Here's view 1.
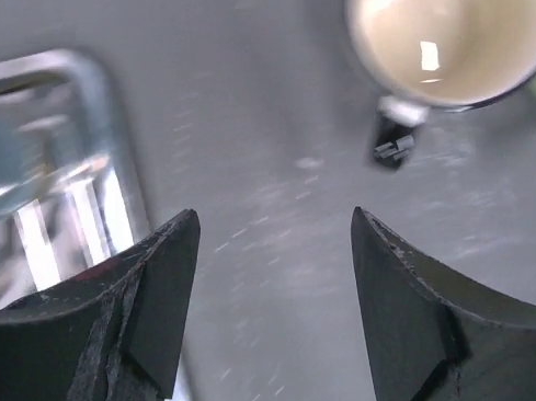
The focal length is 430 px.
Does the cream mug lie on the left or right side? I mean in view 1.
right
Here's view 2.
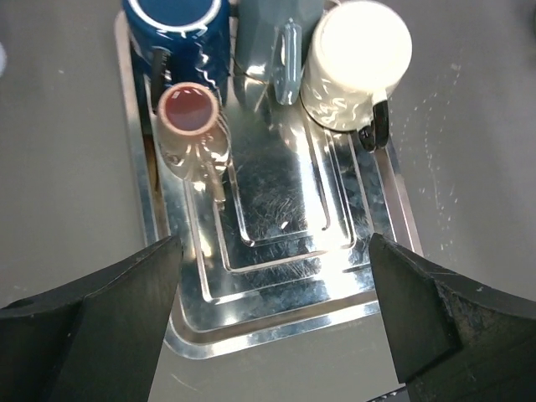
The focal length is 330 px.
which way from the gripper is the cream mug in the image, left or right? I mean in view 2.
right
